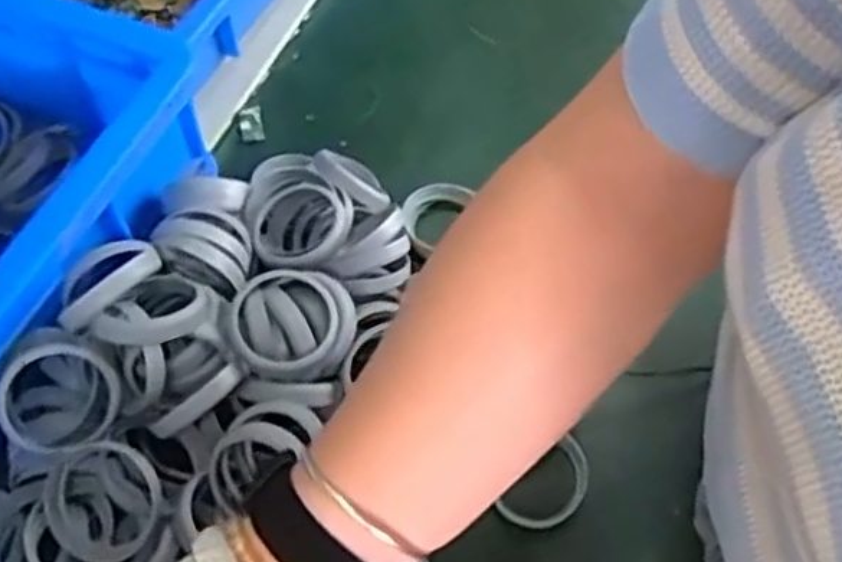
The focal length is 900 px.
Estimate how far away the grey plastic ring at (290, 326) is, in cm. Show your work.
Edges: (224, 328), (356, 327)
Actual size ≈ 7.2 cm
Size in the image = √((356 − 224)² + (328 − 327)²) = 132 px
Depth = focal length × actual size / size in the image = 900 × 7.2 / 132 = 49.1 cm
